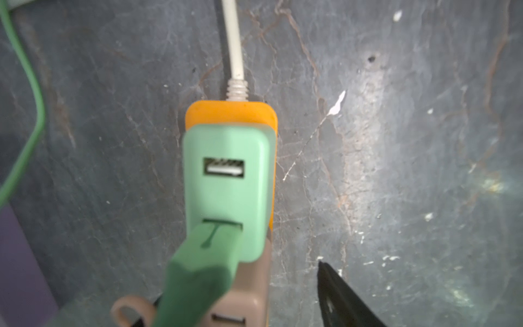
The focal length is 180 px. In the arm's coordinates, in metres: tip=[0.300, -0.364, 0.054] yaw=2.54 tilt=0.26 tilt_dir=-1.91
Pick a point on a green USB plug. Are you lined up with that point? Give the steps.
Green USB plug: pixel (204, 272)
Where the gripper would land: (262, 222)
Error right in the picture ≈ -0.007 m
Error up in the picture ≈ 0.042 m, ignoring height (the point only appears below the landing spot because of the viewpoint)
Picture right, in the arm's axes = (cos(yaw), sin(yaw)) = (cos(2.54), sin(2.54)) = (-0.824, 0.566)
Picture up, in the arm's axes = (-sin(yaw), cos(yaw)) = (-0.566, -0.824)
Move = error right * picture right + error up * picture up = -0.007 * (-0.824, 0.566) + 0.042 * (-0.566, -0.824) = (-0.018, -0.039) m
Goal = tip + move = (0.300, -0.364) + (-0.018, -0.039) = (0.282, -0.403) m
Length of the move = sqrt((-0.018)^2 + (-0.039)^2) = 0.043 m
Lined up (within 0.02 m)? 0.043 >= 0.02, so no
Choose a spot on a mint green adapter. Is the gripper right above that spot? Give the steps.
Mint green adapter: pixel (226, 184)
Where the gripper would land: (262, 222)
Error right in the picture ≈ -0.007 m
Error up in the picture ≈ 0.054 m
Picture right, in the arm's axes = (cos(yaw), sin(yaw)) = (cos(2.54), sin(2.54)) = (-0.824, 0.566)
Picture up, in the arm's axes = (-sin(yaw), cos(yaw)) = (-0.566, -0.824)
Move = error right * picture right + error up * picture up = -0.007 * (-0.824, 0.566) + 0.054 * (-0.566, -0.824) = (-0.025, -0.048) m
Goal = tip + move = (0.300, -0.364) + (-0.025, -0.048) = (0.275, -0.412) m
Length of the move = sqrt((-0.025)^2 + (-0.048)^2) = 0.054 m
Lined up (within 0.02 m)? 0.054 >= 0.02, so no
